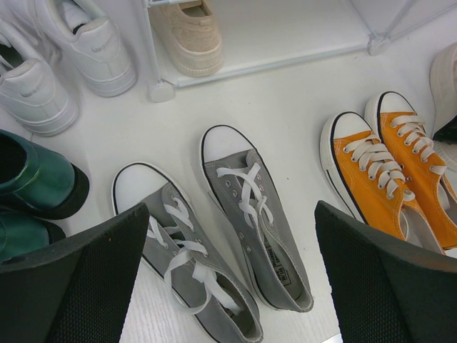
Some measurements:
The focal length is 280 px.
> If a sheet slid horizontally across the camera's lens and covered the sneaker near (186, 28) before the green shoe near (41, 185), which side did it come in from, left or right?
right
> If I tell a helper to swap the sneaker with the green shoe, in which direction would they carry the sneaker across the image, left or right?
left
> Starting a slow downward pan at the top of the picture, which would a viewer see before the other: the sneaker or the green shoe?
the sneaker
